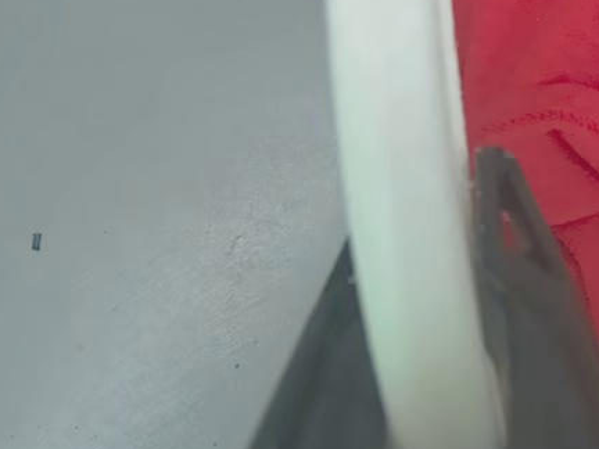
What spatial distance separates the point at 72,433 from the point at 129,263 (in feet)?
0.332

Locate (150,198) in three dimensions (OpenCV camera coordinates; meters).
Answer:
(-0.089, -0.018, 0.456)

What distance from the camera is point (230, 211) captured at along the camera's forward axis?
444mm

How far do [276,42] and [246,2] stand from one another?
3.4cm

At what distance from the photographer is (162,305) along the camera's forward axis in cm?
45.2

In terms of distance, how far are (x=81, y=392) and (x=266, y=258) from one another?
0.133 meters

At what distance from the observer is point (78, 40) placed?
1.520 feet

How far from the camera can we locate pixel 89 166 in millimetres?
462

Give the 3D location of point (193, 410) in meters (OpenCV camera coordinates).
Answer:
(-0.059, 0.108, 0.444)

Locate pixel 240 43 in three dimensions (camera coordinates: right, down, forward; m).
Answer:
(-0.038, -0.117, 0.450)

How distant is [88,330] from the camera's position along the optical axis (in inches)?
18.05

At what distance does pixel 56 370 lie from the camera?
0.460m

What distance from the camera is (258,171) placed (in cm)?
44.3

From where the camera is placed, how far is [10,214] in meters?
0.467

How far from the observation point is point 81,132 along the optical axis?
463 millimetres
